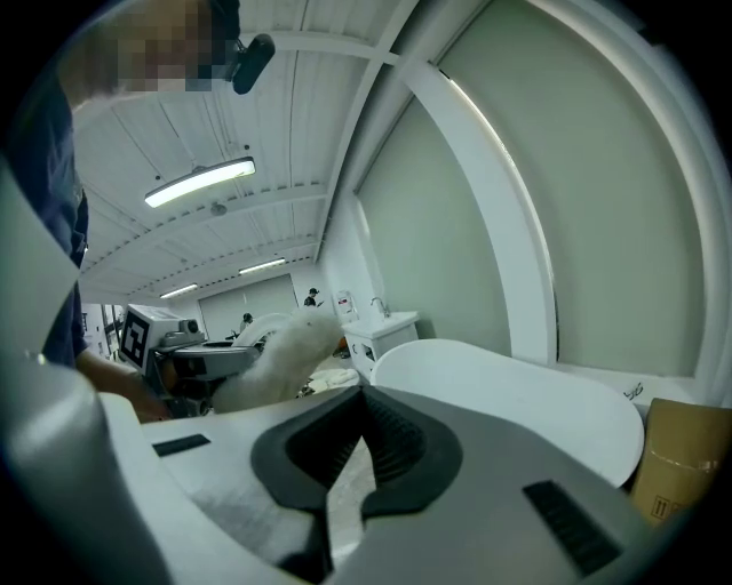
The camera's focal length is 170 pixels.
Estimate the real-world distance between the surface at (415, 176) and the surface at (279, 273). (in meters) 4.46
what depth is the surface at (293, 303) at
(in meters) 4.75
Which lies at a shorter distance from the camera: the surface at (255, 279) or the surface at (415, 176)? surface at (415, 176)
Would you say the surface at (279, 273) or the surface at (519, 285) is farther from the camera? surface at (279, 273)
What distance separates the surface at (448, 334) from the camera in meters? 1.38
From the camera, how far is the surface at (429, 246) in meters? 1.34
Find the real distance, not the image one, between the surface at (519, 285) and the surface at (448, 334). (in meters) 0.80
